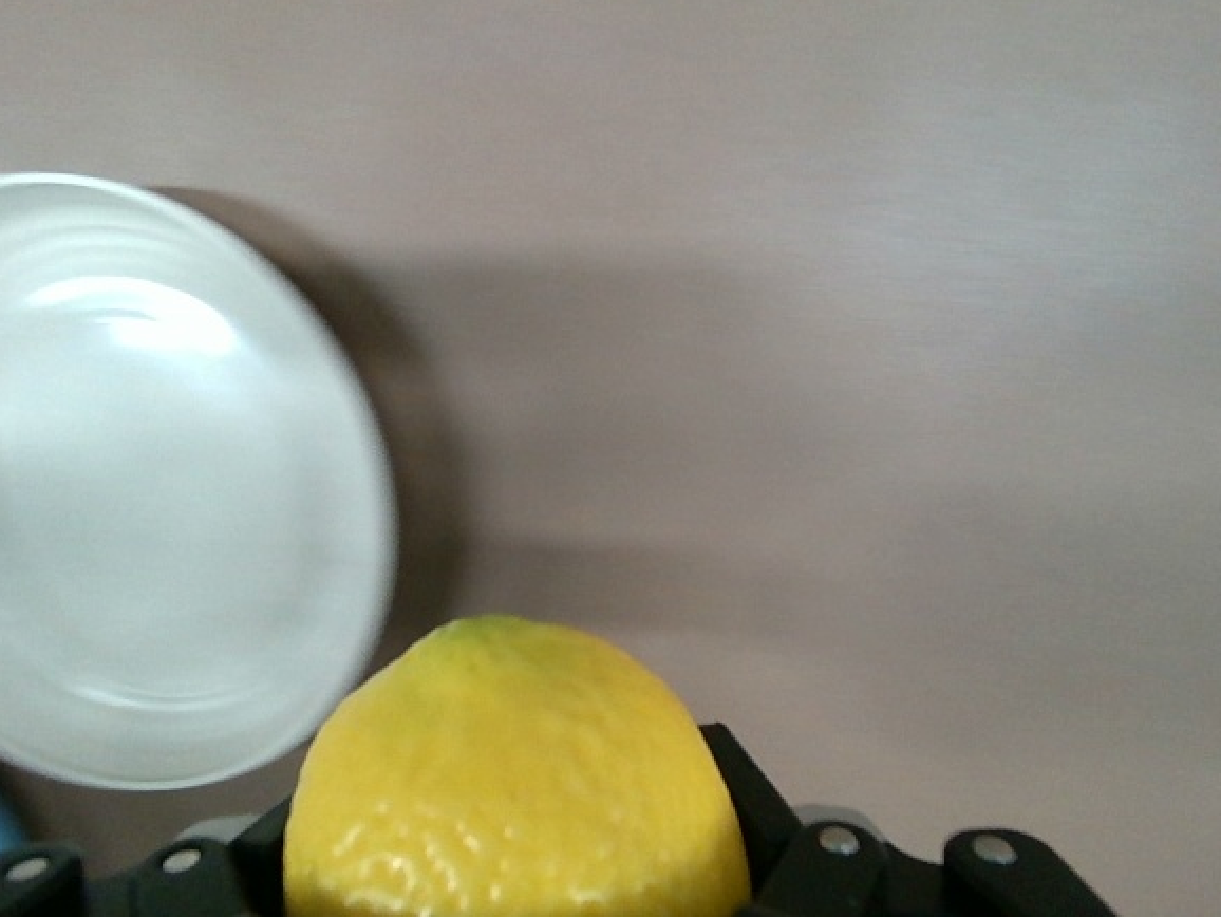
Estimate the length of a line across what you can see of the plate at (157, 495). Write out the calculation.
Actual size ≈ 19.3 cm
Opposite edges: (157, 195), (157, 787)
Apparent size = 787 - 195 = 592 px
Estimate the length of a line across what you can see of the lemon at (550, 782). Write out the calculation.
Actual size ≈ 6.0 cm
Opposite edges: (298, 782), (721, 782)
Apparent size = 721 - 298 = 423 px
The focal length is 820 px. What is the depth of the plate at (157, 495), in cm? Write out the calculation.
Depth = focal length · actual size / apparent size = 820 · 19.3 / 592 = 26.7 cm
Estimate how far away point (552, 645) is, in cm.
12.9
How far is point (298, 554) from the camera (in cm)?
26.1
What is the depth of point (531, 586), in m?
0.27
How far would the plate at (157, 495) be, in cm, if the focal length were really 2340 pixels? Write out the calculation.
Depth = focal length · actual size / apparent size = 2340 · 19.3 / 592 = 76.3 cm
